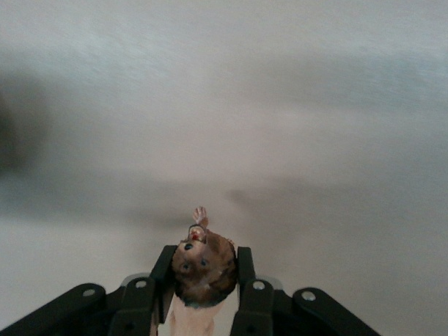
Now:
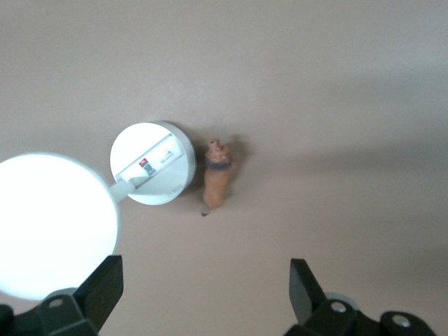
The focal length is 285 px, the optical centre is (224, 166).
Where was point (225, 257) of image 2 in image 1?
[42, 292]
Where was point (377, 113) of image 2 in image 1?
[303, 100]
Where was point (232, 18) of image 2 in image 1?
out of view
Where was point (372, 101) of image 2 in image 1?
[298, 77]
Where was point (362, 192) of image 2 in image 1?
[260, 227]
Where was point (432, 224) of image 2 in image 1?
[354, 286]
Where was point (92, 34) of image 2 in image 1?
out of view
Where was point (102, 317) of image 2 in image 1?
on the gripper
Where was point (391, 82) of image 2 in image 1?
[334, 47]
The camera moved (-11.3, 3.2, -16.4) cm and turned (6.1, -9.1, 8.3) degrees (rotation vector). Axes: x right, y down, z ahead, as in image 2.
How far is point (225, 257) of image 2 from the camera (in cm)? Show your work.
In image 1: (42, 292)
Lens distortion: small
Corrected for the turn = (42, 292) rotated by (-6.1, 9.1, -8.3) degrees = (113, 340)
Shift in x = 113 - 225 = -112 px
Pixels from centre = 113 - 224 = -111 px
Depth = (focal length × move right - pixels from centre × move ahead) / shift = (285 × (-11.3) - (-111) × (-16.4)) / (-112) = (-3220.5 - 1820.4) / (-112) = -5040.9 / (-112) = 45.0 cm
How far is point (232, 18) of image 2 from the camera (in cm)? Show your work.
In image 1: out of view, so can't triangulate
Estimated depth ≈ 36.4 cm
